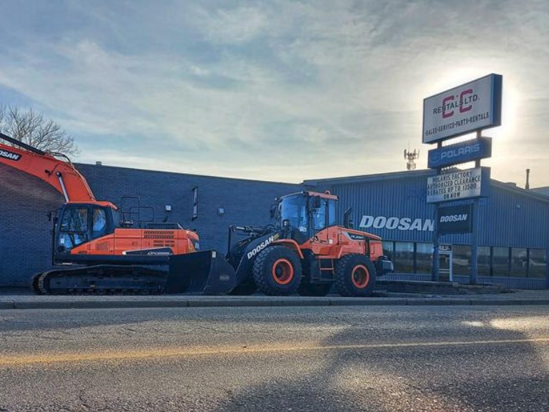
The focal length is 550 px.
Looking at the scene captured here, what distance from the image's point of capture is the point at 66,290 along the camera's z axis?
51.9 feet

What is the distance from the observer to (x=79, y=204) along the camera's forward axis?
16129 mm

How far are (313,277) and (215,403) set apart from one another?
12.4m

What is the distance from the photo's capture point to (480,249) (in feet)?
105

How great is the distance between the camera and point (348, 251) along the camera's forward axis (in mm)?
17624

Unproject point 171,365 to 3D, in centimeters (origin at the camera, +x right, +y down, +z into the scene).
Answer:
(-111, 172, 582)

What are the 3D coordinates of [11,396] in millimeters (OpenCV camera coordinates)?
(-2239, 1621, 4545)

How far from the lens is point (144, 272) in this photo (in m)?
16.5

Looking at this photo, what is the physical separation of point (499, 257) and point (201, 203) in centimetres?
1854

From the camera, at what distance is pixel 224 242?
24.6 meters

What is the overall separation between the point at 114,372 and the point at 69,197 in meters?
13.5

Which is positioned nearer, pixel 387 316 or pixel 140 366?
pixel 140 366

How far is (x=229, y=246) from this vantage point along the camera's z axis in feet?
61.7

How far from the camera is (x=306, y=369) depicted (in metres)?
5.89

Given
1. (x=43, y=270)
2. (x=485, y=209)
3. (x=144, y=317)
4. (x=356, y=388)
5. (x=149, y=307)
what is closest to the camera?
(x=356, y=388)

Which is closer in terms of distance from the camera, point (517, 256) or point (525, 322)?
point (525, 322)

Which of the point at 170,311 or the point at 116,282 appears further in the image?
the point at 116,282

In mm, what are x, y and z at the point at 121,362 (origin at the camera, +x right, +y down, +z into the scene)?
(-1668, 1699, 5865)

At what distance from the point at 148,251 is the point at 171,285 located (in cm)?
128

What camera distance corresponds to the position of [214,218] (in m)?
24.5

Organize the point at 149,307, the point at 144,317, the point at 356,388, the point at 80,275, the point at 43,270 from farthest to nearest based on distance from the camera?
1. the point at 43,270
2. the point at 80,275
3. the point at 149,307
4. the point at 144,317
5. the point at 356,388

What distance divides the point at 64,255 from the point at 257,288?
5.80 m

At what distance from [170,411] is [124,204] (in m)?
19.2
